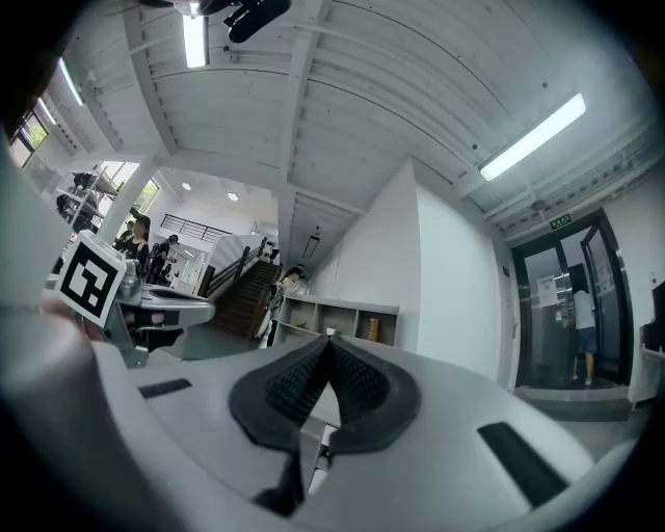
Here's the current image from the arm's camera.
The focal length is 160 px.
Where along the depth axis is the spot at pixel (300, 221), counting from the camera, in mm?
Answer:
about 3035 mm
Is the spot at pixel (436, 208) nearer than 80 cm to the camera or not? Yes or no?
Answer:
no
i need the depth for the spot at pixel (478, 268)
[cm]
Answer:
about 123.2 cm
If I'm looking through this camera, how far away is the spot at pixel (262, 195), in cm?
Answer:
about 569.4 cm
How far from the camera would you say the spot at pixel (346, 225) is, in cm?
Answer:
about 287.6 cm
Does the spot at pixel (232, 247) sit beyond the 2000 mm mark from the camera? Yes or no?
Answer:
yes
